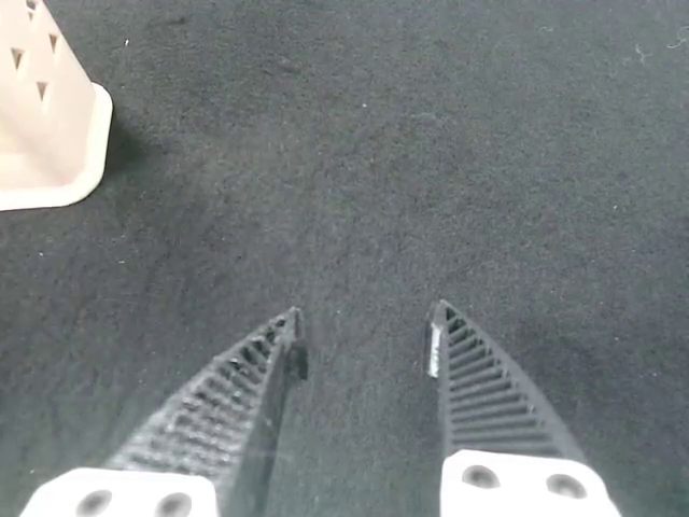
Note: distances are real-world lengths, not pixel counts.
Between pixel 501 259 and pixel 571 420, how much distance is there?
7.4 centimetres

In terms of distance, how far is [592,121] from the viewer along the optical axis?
0.834 feet

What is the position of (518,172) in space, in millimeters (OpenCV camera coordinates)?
(89, -39, 244)

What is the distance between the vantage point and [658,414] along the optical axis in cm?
20.0

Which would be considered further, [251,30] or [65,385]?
[251,30]

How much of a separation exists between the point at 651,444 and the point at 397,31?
23.9 centimetres

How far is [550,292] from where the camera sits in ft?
0.727

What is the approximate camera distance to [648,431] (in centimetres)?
19.7

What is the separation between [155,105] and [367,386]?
0.618 feet

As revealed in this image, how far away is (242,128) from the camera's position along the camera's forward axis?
0.261m

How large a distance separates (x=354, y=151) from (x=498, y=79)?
91 mm

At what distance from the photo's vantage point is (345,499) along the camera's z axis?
7.54 inches

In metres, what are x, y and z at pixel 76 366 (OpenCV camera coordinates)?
(-0.115, 0.051, 0.215)

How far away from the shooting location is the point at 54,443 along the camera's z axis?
203 millimetres

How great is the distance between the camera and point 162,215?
9.62 inches

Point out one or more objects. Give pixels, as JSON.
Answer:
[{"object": "basket", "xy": [43, 120]}]

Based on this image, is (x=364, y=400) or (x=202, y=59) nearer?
(x=364, y=400)
